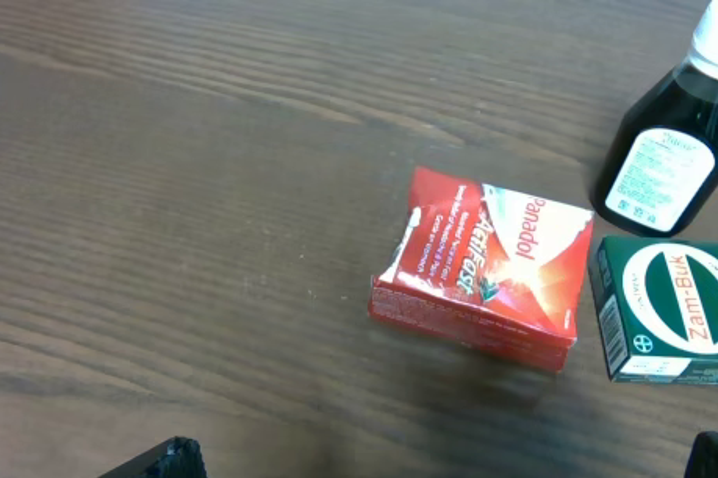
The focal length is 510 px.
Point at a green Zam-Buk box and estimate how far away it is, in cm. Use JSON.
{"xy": [682, 321], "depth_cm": 21.1}
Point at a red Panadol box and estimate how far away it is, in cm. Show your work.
Position in the image: (481, 281)
Edge pixels: (402, 240), (578, 293)
Size in pixels = √((578 - 402)² + (293 - 240)²) = 184 px
Actual size ≈ 7.6 cm
Distance from the camera = focal length · actual size / size in pixels = 510 · 7.6 / 184 = 21.1 cm
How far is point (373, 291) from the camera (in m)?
0.21
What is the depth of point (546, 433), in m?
0.20
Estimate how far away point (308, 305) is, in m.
0.23
